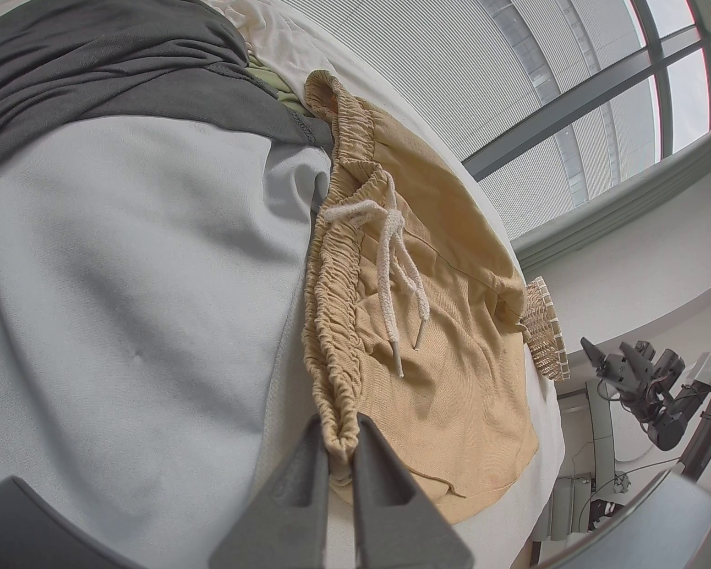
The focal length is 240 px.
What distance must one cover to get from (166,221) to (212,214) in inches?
0.75

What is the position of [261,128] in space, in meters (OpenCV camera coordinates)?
(-0.048, -0.084, 0.107)

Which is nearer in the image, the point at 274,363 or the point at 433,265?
the point at 274,363

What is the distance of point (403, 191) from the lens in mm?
189

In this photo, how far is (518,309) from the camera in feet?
1.051

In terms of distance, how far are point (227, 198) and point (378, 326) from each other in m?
0.098

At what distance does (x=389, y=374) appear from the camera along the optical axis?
12.9 cm

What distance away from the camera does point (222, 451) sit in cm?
6.4

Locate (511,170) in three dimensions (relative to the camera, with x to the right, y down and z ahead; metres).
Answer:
(0.920, -0.666, 1.183)

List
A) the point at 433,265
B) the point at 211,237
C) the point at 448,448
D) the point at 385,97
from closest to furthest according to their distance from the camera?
the point at 211,237 → the point at 448,448 → the point at 433,265 → the point at 385,97

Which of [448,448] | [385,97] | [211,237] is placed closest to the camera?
[211,237]

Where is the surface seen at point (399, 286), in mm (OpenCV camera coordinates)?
(30, 1, 164)

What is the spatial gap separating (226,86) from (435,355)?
0.223 m

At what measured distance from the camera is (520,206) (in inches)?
54.22

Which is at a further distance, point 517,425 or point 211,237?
point 517,425

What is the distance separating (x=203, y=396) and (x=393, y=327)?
9.9 cm

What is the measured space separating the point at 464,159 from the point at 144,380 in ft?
5.316

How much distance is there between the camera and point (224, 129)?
0.092 metres

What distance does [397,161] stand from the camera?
0.581 feet

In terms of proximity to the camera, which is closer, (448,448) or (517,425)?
(448,448)

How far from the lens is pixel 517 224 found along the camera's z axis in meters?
1.499

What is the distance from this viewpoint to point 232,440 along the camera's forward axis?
6.8cm

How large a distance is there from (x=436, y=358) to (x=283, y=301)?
0.126 metres
